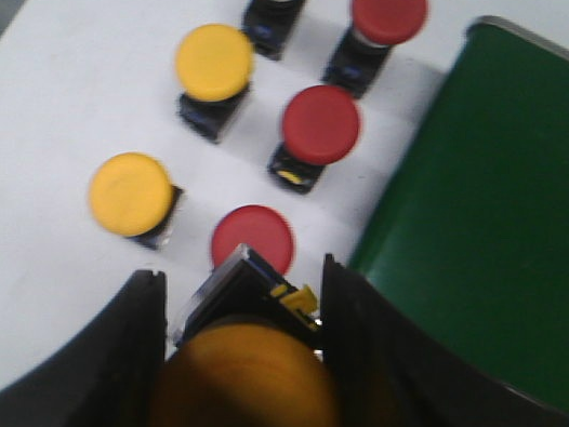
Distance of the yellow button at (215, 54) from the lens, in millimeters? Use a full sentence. From the lens, the yellow button at (215, 54) is about 255 millimeters away.
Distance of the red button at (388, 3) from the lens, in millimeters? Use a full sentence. From the lens, the red button at (388, 3) is about 260 millimeters away.
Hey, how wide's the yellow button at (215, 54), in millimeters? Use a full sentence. The width across the yellow button at (215, 54) works out to 37 millimeters.
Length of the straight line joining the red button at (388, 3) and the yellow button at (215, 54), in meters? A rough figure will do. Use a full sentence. The actual distance between the red button at (388, 3) and the yellow button at (215, 54) is close to 0.09 meters.
